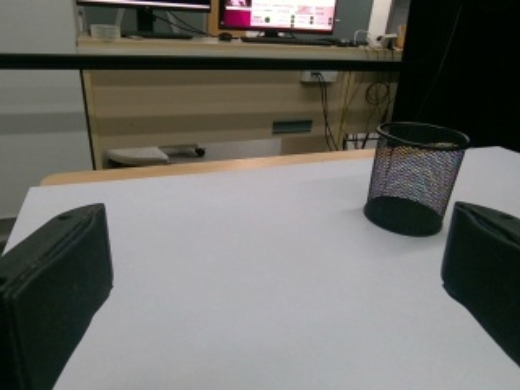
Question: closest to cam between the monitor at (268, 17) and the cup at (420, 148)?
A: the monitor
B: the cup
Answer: B

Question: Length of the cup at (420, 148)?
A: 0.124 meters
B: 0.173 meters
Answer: A

